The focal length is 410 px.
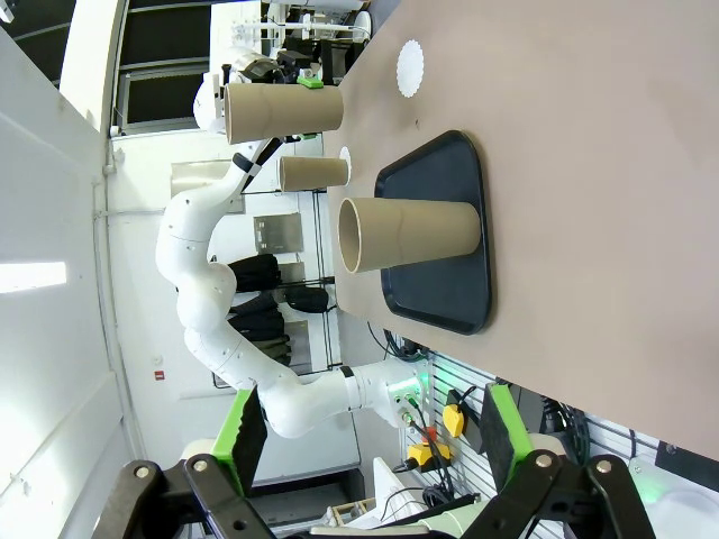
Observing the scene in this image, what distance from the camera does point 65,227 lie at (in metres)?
2.633

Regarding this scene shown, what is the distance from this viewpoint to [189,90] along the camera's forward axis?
148.73 inches

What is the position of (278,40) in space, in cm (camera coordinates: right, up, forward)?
(-66.9, 192.5, 284.5)

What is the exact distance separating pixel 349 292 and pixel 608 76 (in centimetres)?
83.6

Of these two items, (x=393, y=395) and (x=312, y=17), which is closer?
(x=393, y=395)

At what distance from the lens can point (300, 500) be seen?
4.727 m

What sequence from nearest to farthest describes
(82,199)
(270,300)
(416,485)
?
1. (416,485)
2. (82,199)
3. (270,300)

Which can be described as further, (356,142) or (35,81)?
(35,81)

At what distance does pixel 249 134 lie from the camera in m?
0.499

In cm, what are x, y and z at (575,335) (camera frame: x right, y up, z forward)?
(20.3, -5.1, 34.9)

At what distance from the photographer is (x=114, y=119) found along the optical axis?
3498 millimetres

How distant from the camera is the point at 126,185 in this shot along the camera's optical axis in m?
3.602

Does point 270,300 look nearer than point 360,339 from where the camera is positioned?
No

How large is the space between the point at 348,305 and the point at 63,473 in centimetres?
241.7

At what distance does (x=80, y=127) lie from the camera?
2.828 metres

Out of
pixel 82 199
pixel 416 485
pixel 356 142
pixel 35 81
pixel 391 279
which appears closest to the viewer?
pixel 391 279

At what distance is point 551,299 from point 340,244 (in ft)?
0.833

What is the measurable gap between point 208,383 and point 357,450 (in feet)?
6.219

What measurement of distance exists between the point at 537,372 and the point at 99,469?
11.484 ft

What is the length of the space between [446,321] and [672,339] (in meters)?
0.351

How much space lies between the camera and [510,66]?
38.0 centimetres

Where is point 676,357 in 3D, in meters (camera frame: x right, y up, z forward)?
(0.239, -0.058, 0.241)

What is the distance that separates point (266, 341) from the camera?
3.926m
